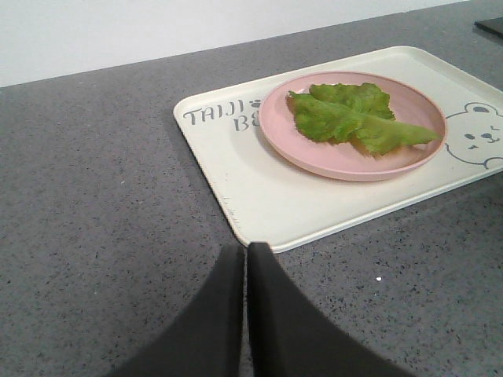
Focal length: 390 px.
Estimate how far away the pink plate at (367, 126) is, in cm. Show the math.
True size ≈ 19.1 cm
Endpoints: (261, 126), (446, 126)
Size in pixels = 446 - 261 = 185 px
Depth = focal length * true size / size in pixels = 390 * 19.1 / 185 = 40.3 cm
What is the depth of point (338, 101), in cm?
45.5
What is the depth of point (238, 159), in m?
0.416
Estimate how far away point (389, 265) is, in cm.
30.9
